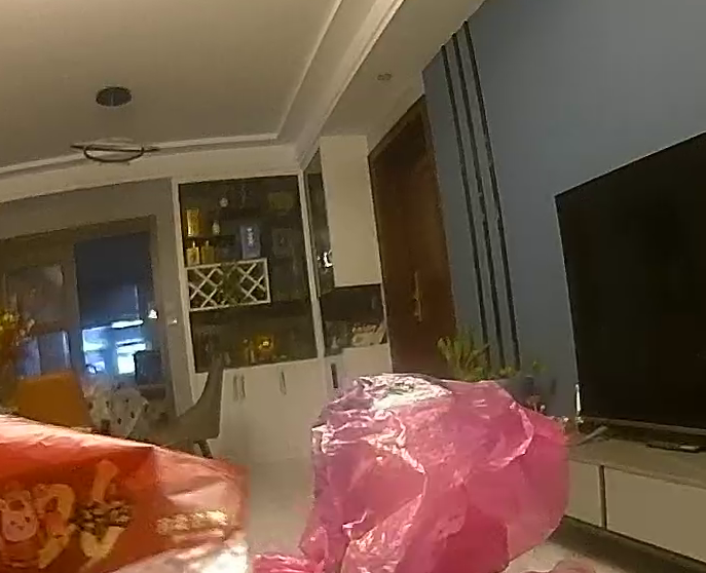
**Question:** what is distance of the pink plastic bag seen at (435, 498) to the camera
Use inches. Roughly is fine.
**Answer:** About 4 inches.

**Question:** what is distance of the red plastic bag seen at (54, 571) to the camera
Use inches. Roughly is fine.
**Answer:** About 6 inches.

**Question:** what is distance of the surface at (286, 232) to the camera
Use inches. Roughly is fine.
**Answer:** About 207 inches.

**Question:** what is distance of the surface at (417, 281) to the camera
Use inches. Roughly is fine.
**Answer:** About 163 inches.

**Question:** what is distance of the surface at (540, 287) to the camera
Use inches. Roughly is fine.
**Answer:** About 106 inches.

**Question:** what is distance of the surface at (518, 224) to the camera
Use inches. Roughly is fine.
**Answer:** About 111 inches.

